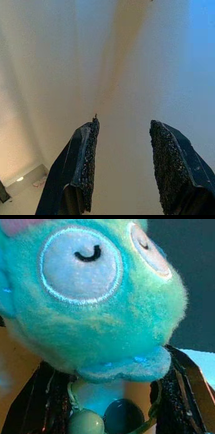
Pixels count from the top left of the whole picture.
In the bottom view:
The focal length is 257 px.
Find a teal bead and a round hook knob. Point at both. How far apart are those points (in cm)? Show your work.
Teal bead: at (85, 429), depth ≈ 8.8 cm
Round hook knob: at (124, 416), depth ≈ 10.5 cm
Offset across the image ≈ 1.6 cm
Depth offset = 10.5 - 8.8 = 1.7 cm
Straight-line distance = √(offset across the image² + depth offset²) = √(1.6² + 1.7²) = 2.3 cm
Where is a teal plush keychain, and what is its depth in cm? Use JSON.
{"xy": [69, 278], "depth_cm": 6.8}
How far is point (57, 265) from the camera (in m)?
0.068
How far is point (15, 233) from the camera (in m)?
0.071
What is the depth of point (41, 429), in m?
0.070
